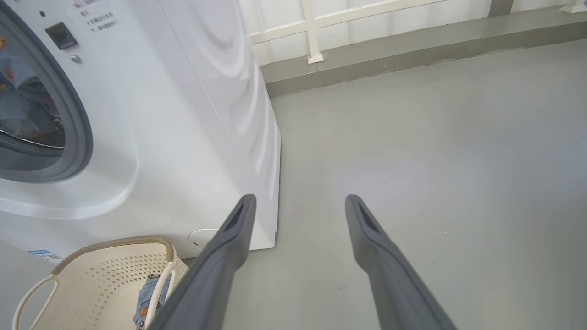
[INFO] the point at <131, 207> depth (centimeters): 37.2
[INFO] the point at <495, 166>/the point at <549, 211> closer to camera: point at <549, 211>
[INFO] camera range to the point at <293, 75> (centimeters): 100.0
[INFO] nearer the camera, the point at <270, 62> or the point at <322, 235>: point at <322, 235>
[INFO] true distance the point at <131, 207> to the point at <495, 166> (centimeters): 75.1
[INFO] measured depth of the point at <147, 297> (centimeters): 38.6
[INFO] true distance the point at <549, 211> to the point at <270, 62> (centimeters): 112.1
